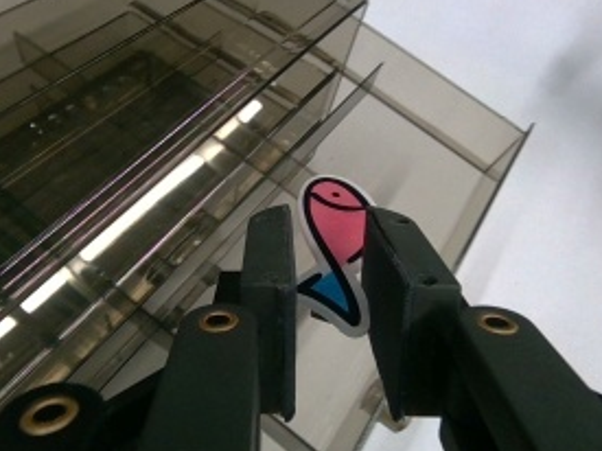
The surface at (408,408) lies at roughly 8.1 cm from the camera.
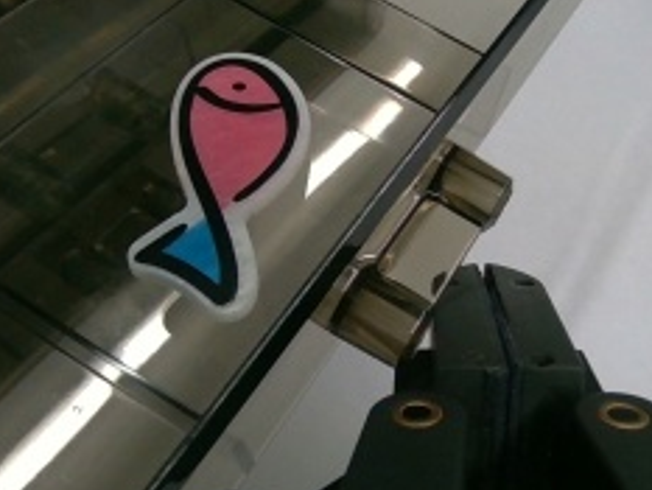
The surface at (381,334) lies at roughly 8.9 cm from the camera.
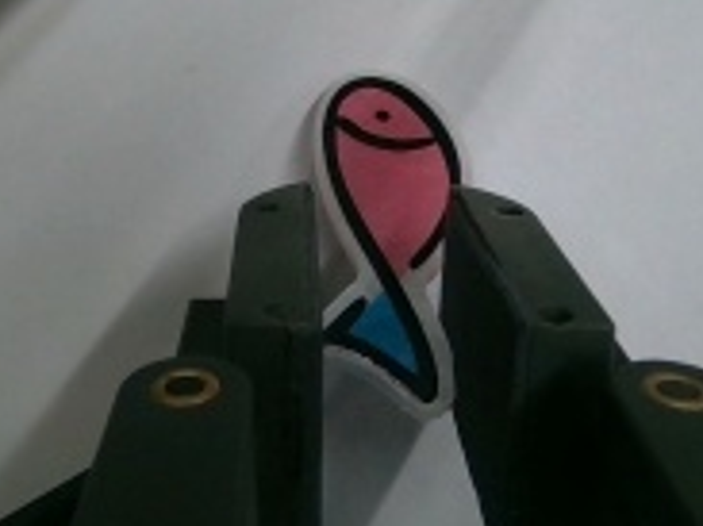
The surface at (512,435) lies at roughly 7.7 cm from the camera.
